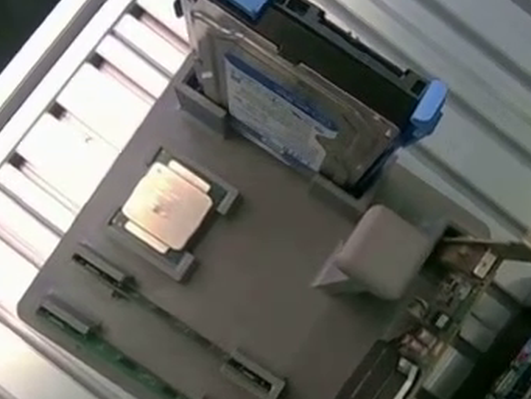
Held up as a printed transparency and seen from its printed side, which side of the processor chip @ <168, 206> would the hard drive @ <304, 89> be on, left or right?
right

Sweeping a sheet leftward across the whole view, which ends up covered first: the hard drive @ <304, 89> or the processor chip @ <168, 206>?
the hard drive

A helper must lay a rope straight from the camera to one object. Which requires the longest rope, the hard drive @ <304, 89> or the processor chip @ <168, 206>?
the processor chip

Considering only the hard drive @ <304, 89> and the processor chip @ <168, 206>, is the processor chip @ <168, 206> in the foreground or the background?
the background

